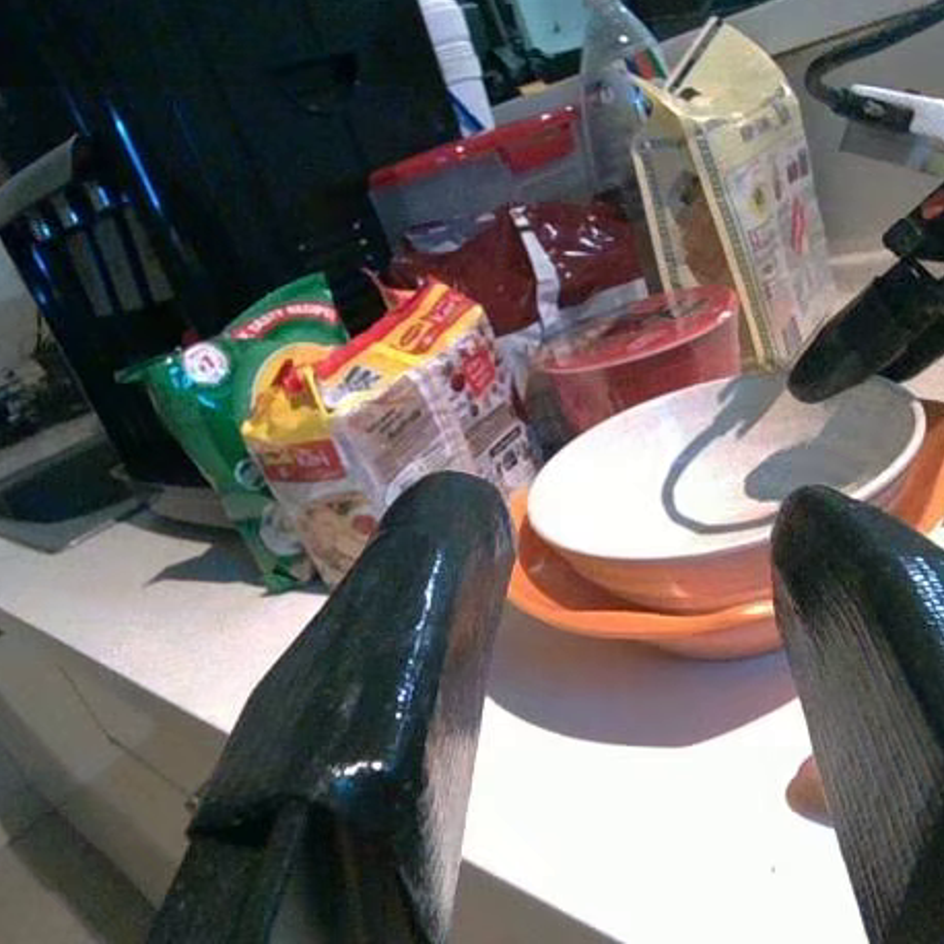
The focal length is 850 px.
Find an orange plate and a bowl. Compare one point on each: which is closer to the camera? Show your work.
Orange plate: at (549, 592), depth ~ 32.4 cm
Bowl: at (658, 501), depth ~ 39.4 cm
Depths: 32.4 < 39.4
Answer: orange plate
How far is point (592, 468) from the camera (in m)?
0.395
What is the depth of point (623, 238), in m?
0.578
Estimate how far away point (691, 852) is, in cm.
25.3
